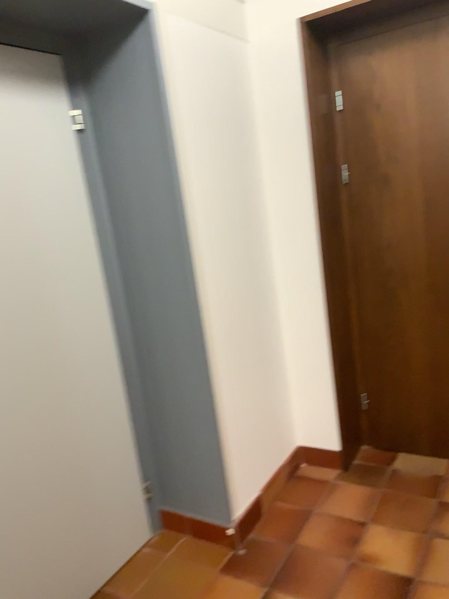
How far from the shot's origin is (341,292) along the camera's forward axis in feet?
8.50

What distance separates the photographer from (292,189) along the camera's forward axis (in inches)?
95.7

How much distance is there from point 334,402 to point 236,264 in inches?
37.9

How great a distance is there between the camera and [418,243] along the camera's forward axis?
2416mm

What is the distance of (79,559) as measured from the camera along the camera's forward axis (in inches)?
75.8

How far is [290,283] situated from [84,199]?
112 centimetres

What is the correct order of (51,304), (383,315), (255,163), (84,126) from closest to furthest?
(51,304), (84,126), (255,163), (383,315)

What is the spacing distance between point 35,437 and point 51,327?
1.28 feet

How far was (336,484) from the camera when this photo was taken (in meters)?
2.49

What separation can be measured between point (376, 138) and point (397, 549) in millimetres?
1827

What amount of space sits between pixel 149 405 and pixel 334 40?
1951mm

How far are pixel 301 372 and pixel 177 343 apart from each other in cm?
83

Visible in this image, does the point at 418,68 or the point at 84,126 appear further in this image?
the point at 418,68

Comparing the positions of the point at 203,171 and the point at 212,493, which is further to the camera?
the point at 212,493

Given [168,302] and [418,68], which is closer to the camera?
[168,302]

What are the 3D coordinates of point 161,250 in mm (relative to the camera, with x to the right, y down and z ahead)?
(-252, -172, 2023)

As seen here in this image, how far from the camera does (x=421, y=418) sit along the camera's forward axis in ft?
8.59

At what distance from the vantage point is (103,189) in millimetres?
2066

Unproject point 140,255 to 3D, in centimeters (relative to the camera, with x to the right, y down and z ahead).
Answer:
(-35, -16, 208)

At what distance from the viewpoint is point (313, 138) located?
2.32 m

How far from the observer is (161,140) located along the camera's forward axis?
6.21ft

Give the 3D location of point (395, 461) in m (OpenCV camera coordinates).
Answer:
(0.90, 0.88, 2.61)

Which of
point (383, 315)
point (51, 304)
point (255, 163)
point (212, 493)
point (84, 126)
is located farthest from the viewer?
point (383, 315)
